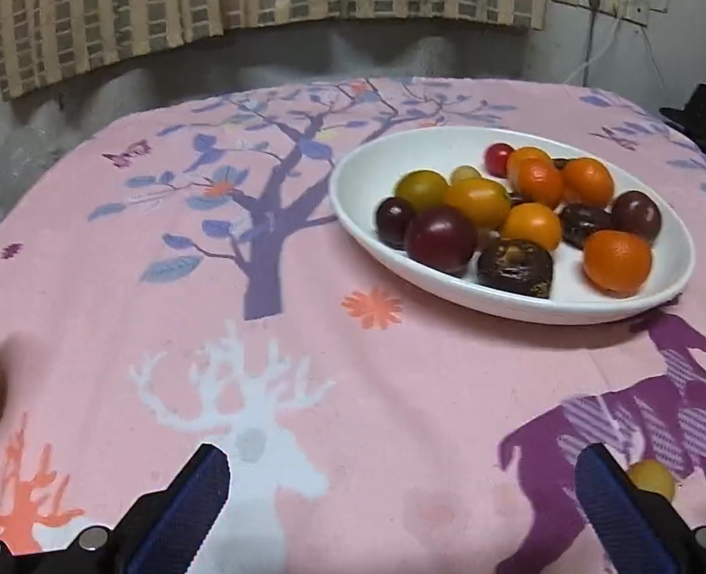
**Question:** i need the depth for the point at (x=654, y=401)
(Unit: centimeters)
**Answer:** Approx. 16.6 centimeters.

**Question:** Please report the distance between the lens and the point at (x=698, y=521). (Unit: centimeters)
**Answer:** Approx. 11.7 centimeters.

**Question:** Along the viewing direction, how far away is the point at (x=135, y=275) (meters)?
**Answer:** Approx. 0.264 meters.

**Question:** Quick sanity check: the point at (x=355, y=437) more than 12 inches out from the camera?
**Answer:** Nope.

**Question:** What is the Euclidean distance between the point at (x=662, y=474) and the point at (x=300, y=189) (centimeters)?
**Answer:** Approx. 30.9 centimeters.

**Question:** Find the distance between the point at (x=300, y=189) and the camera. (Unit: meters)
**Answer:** Approx. 0.338 meters.

